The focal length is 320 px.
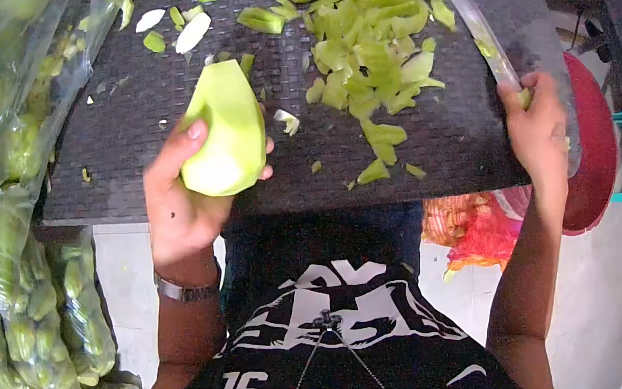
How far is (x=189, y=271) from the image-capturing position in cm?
27.6

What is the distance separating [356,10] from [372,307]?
34.2cm

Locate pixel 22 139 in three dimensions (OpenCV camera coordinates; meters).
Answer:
(-0.353, -0.062, 0.261)

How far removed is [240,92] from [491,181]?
12.93 inches

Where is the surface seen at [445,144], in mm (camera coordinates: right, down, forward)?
(165, -59, 357)

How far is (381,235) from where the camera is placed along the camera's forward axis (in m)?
0.40

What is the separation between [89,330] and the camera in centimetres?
87.3

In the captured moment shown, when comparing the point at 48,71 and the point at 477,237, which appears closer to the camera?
the point at 48,71

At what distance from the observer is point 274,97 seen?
349 millimetres

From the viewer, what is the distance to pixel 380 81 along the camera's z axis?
13.59 inches

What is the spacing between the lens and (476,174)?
362mm

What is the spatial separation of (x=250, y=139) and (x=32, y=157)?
31.3 centimetres

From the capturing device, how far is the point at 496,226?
0.71m

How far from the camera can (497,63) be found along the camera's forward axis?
13.25 inches

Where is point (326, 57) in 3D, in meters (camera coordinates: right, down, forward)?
(0.020, -0.158, 0.341)

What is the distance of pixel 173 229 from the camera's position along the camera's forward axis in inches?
9.70

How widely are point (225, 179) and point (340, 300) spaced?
0.681 ft

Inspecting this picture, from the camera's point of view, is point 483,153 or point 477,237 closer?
point 483,153

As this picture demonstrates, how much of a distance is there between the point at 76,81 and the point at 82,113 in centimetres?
5.0

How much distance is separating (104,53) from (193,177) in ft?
0.91
